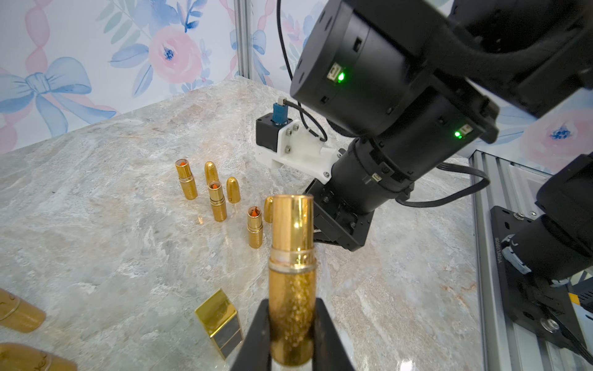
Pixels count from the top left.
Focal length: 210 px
[INFO] gripper-frame offset to the square gold box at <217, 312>: Left by 5.5 centimetres / down by 5.6 centimetres / forward by 3.5 centimetres
[INFO] gripper lateral delta to the bullet-shaped gold cap at <233, 195>: Left by 8.9 centimetres
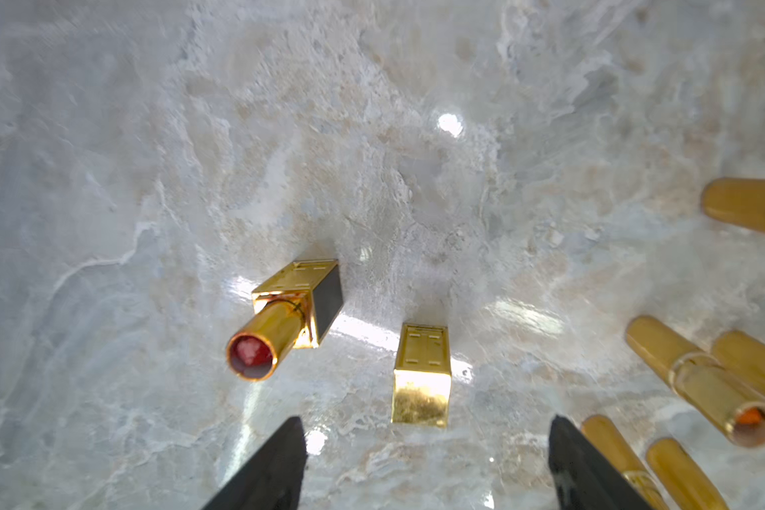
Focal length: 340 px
[INFO] gripper-frame offset to the bullet-shaped gold cap at <684, 480>: Right by 11.8 centimetres / down by 7.6 centimetres / forward by 3.3 centimetres
